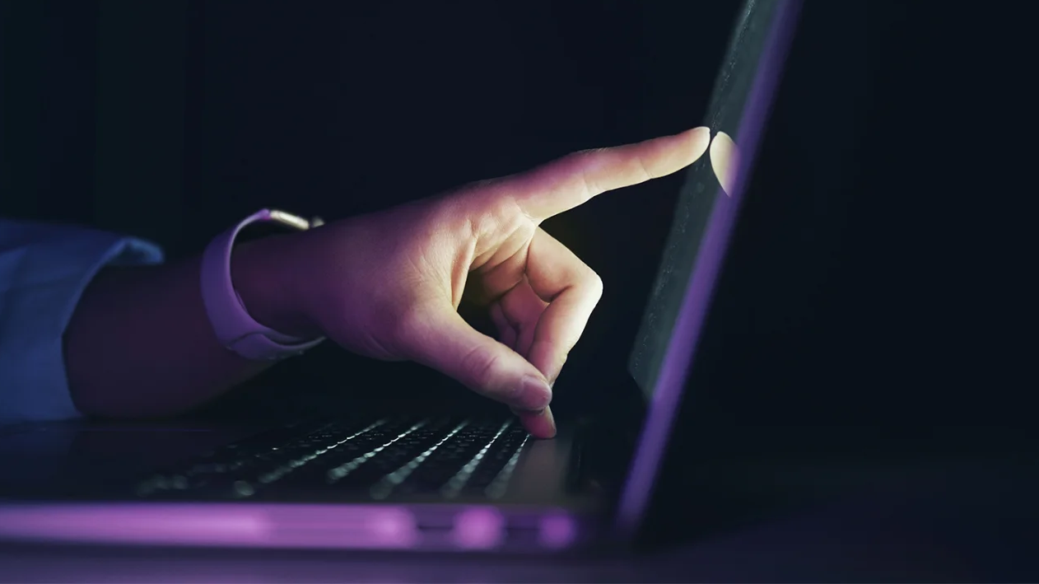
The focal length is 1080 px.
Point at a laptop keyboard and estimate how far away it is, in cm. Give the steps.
Pixel: (357, 462)
Edges: (139, 485), (524, 446)
Size in pixels = sqrt((524 - 139)**2 + (485 - 446)**2) = 387 px
Actual size ~ 11.8 cm
Depth = focal length * actual size / size in pixels = 1080 * 11.8 / 387 = 32.9 cm
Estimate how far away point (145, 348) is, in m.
0.480
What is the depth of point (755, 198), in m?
0.283
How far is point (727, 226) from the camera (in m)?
0.285
